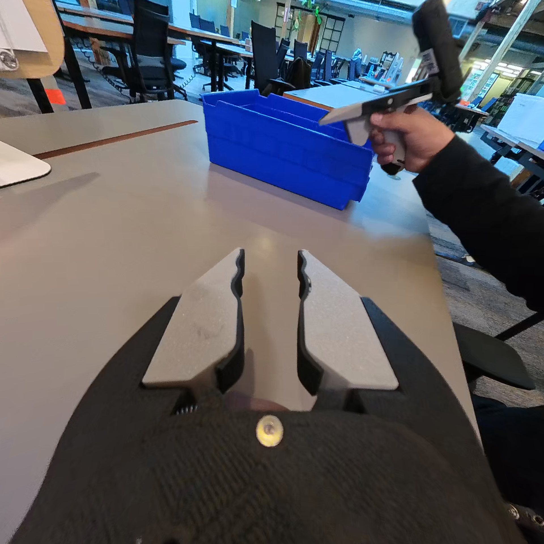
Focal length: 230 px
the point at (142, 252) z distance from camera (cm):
24.1
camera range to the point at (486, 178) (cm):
31.5
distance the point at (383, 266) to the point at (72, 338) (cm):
33.0
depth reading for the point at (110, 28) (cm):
198.7
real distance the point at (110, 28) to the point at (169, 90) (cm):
66.5
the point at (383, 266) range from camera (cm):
30.3
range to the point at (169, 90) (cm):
261.0
